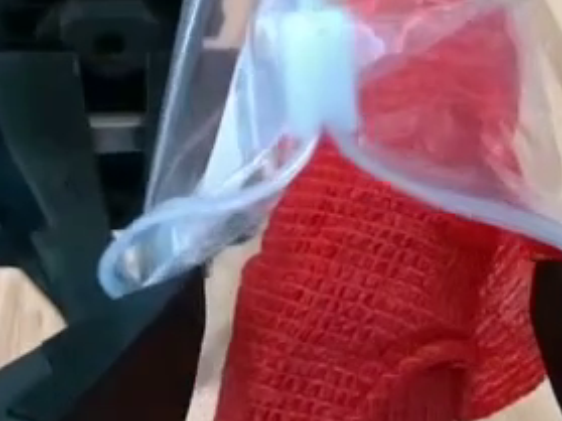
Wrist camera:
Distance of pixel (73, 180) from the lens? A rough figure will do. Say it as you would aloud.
five inches
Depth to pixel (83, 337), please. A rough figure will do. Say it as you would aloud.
three inches
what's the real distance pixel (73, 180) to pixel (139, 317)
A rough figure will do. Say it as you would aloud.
two inches
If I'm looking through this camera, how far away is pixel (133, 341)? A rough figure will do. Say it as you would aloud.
three inches
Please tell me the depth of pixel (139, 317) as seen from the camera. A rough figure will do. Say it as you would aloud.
three inches
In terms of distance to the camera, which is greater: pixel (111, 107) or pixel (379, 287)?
pixel (111, 107)
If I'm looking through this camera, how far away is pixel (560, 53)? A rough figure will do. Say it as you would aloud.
fourteen inches
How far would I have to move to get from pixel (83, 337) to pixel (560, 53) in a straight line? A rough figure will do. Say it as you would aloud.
fourteen inches
